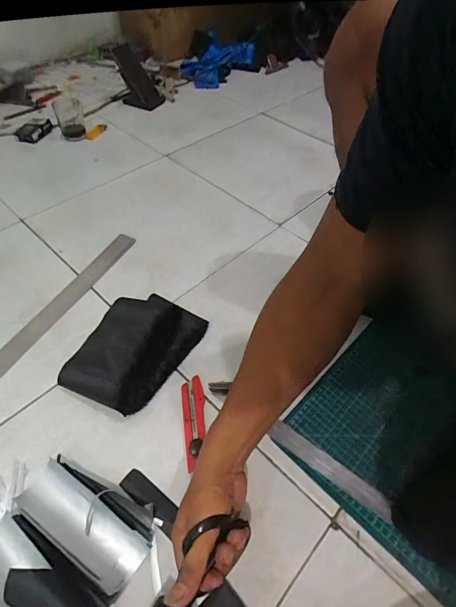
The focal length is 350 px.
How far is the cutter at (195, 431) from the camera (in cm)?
49.4
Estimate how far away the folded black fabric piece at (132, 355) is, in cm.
54.3
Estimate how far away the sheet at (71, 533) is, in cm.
40.6
